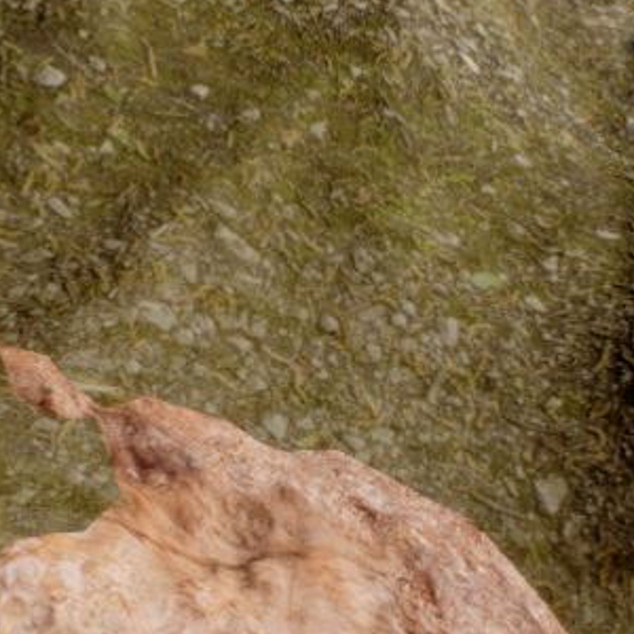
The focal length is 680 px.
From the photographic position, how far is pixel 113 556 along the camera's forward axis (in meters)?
17.8

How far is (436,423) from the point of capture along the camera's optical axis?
24829 mm

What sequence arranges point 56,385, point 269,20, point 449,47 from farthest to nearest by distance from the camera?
point 449,47 > point 269,20 > point 56,385

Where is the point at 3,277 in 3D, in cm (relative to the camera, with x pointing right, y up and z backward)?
(-1078, 124, -2354)

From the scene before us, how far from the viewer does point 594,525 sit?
23144mm

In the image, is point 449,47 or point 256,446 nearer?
point 256,446

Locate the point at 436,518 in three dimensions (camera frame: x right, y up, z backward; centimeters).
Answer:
(391, -667, -2156)

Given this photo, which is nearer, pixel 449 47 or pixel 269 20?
pixel 269 20

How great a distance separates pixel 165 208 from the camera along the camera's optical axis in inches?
1079

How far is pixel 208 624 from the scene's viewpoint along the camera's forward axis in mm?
16871

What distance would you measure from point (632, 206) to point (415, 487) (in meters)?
23.9

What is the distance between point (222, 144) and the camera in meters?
30.8

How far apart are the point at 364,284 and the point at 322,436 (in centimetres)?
750

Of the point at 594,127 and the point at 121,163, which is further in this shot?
the point at 594,127

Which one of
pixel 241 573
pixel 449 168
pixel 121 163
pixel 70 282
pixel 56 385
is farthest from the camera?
pixel 449 168

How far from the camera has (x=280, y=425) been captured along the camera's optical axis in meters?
22.7

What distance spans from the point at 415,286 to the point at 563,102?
25601mm

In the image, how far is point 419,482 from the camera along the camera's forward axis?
23122 millimetres

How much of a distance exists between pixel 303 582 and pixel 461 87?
1235 inches

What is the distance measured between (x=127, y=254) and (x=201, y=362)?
17.5ft

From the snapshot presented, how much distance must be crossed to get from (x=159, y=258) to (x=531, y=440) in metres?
15.5

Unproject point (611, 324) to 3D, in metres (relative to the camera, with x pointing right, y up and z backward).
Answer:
(12.49, -0.42, -28.69)

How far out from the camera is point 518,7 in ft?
176
